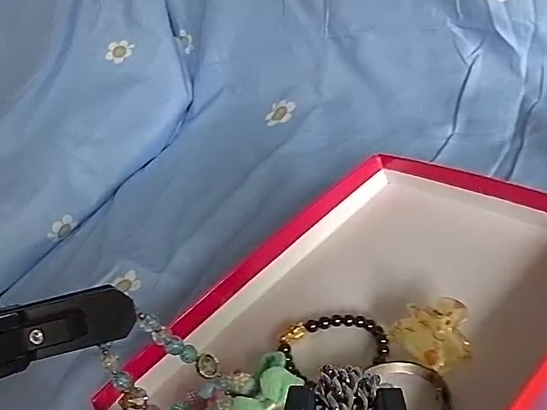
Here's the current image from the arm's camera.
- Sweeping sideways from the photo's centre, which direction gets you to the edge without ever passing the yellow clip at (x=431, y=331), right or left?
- left
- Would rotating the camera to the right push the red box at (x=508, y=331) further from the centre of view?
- no
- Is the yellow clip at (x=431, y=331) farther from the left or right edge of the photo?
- left
